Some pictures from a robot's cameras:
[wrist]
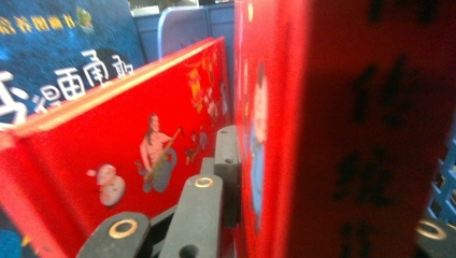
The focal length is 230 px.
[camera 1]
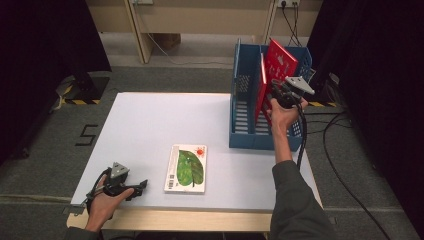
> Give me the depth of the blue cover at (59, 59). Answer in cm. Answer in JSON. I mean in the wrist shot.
{"value_cm": 14.5}
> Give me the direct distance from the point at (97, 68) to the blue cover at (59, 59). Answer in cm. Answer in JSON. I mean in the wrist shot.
{"value_cm": 2.7}
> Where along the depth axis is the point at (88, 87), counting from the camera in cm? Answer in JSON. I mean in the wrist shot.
{"value_cm": 16.4}
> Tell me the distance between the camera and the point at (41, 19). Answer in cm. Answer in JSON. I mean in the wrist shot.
{"value_cm": 13.6}
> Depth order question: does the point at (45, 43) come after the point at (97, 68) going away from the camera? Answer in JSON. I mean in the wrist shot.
{"value": false}
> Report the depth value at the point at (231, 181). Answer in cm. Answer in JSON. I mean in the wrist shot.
{"value_cm": 8.4}
